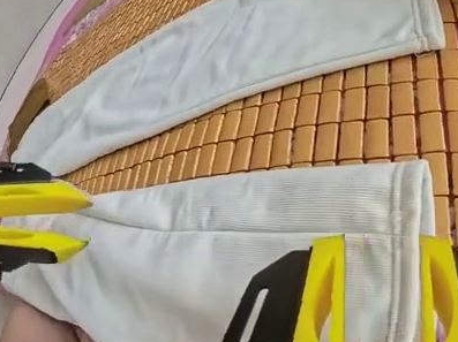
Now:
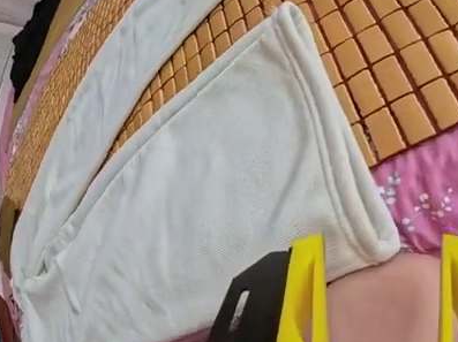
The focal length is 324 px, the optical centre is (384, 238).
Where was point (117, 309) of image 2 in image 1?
[115, 283]
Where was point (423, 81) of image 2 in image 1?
out of view
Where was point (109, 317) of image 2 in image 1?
[102, 284]
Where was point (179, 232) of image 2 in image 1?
[229, 253]
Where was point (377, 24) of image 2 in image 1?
out of view
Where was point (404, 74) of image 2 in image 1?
out of view
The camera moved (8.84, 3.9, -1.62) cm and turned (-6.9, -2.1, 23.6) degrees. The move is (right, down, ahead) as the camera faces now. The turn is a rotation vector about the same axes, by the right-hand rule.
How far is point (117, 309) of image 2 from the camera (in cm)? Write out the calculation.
Match in image 1: (115, 283)
Lens distortion: too large to triangulate
Depth ≈ 32.3 cm
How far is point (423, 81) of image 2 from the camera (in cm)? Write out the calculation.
Match in image 1: out of view, so can't triangulate
Depth ≈ 22.0 cm
